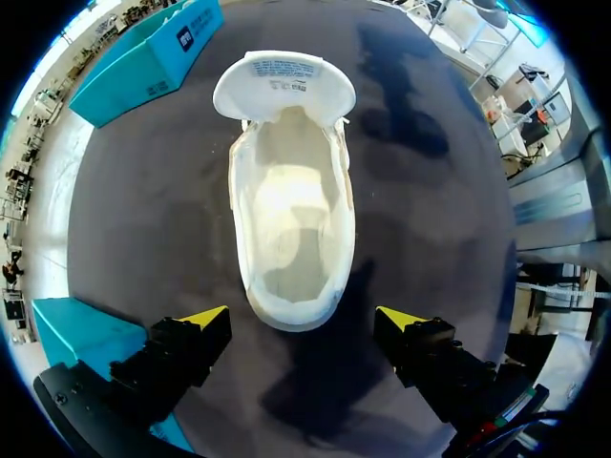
* **the spot at pixel (x=434, y=242) depth (centimeters):** 22
* **the spot at pixel (x=215, y=187) depth (centimeters):** 23
* **the spot at pixel (x=283, y=403) depth (centimeters):** 20
* **the spot at pixel (x=387, y=205) depth (centimeters):** 23
